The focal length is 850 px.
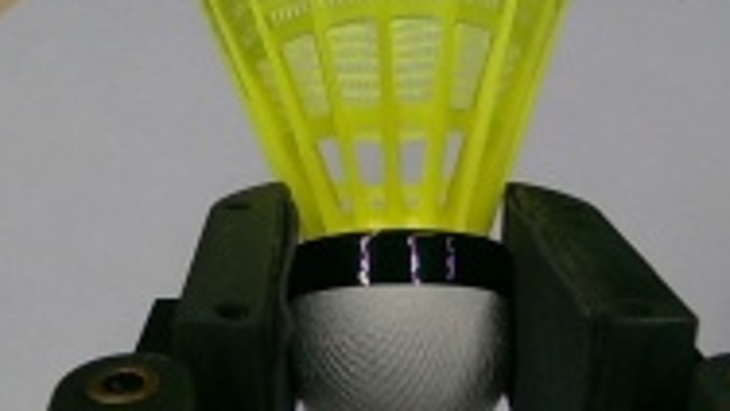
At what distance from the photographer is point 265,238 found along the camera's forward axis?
0.086 meters

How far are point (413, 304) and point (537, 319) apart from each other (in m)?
0.013

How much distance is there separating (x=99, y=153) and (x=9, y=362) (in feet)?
0.316

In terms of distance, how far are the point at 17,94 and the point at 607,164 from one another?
0.811 ft

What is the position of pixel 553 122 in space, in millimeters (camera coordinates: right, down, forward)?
(74, -33, 338)

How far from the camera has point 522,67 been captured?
92 mm

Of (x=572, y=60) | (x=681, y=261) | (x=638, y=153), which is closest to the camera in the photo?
(x=681, y=261)

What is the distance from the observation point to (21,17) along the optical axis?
0.395 m

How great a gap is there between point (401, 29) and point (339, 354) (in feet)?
0.110

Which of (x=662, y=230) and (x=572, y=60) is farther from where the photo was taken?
(x=572, y=60)

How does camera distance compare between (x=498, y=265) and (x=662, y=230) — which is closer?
(x=498, y=265)

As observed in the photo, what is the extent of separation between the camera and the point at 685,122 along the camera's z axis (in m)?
0.334

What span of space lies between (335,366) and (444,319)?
0.47 inches

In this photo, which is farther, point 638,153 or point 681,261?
point 638,153

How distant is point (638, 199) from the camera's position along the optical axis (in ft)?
1.021

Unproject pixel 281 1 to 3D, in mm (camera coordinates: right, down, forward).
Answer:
(-8, -20, 86)

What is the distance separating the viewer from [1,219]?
12.63 inches

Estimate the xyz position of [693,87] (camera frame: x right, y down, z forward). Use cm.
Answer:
(13.2, -4.7, 34.5)

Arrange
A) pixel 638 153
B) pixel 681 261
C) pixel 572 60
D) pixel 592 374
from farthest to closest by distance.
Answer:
1. pixel 572 60
2. pixel 638 153
3. pixel 681 261
4. pixel 592 374

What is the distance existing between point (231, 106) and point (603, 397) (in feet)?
0.971

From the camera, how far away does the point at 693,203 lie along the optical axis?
30.9 centimetres

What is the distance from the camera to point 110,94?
361 millimetres

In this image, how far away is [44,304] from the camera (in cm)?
29.5
